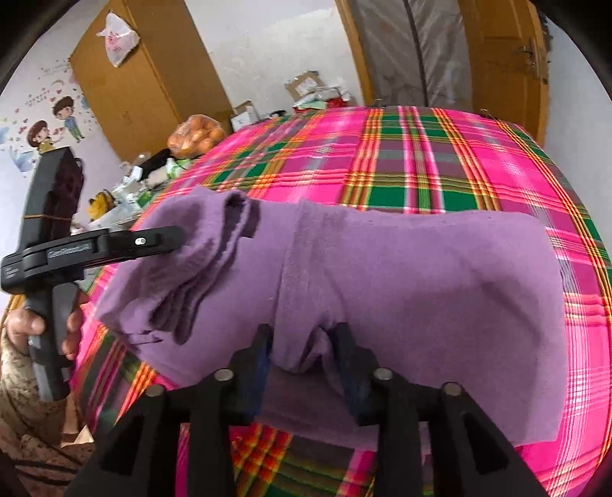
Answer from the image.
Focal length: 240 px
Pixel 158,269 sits 186 millimeters from the camera.
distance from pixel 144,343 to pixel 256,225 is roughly 154 millimeters
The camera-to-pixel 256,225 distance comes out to 207 millimeters.
